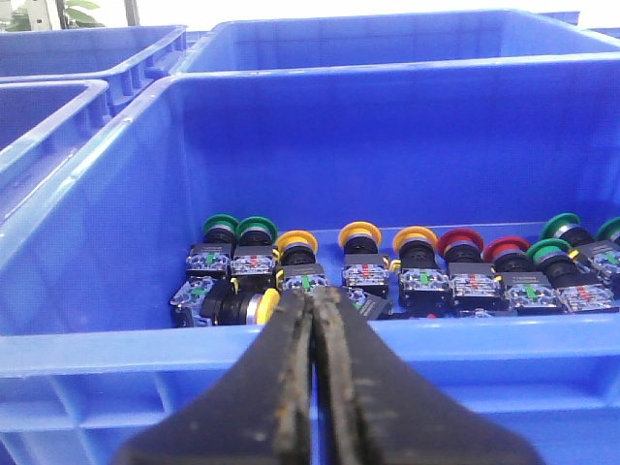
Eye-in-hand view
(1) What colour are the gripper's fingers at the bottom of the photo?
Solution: Black
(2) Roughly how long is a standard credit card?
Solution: About 8.6 cm
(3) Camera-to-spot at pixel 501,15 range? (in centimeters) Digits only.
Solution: 65.9
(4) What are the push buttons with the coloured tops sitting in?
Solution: A plastic bin
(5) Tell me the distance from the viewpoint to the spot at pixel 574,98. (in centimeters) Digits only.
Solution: 40.7
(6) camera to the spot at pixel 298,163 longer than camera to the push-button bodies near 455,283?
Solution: yes
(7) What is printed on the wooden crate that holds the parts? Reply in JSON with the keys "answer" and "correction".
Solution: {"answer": null, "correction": "The crate isn't wooden; it is a blue plastic bin, and no printing is visible on it."}
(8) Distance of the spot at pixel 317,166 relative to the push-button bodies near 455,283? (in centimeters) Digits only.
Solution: 15.8
